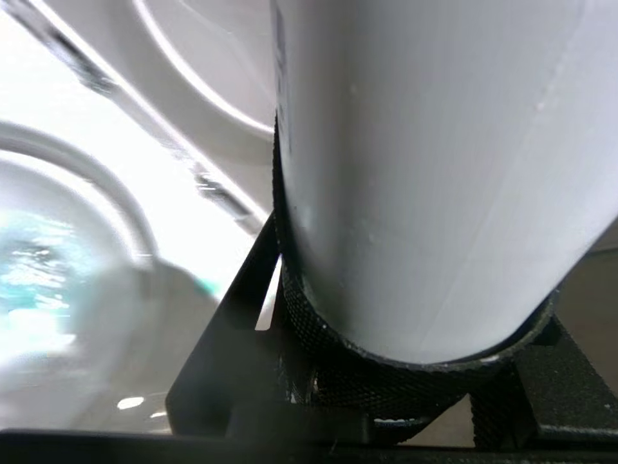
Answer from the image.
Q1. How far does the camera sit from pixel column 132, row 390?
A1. The scene depth at pixel column 132, row 390 is 38.7 cm.

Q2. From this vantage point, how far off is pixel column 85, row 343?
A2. In camera coordinates, pixel column 85, row 343 has a depth of 47.9 cm.

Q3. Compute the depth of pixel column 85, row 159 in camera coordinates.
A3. From the lens, pixel column 85, row 159 is about 44.4 cm away.

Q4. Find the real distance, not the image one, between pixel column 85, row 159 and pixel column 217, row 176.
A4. distance from pixel column 85, row 159 to pixel column 217, row 176 is roughly 13.3 cm

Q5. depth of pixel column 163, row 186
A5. Pixel column 163, row 186 lies at roughly 44.1 cm from the camera.

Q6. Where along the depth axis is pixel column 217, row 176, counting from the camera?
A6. The camera sees pixel column 217, row 176 at a depth of 45.9 cm.

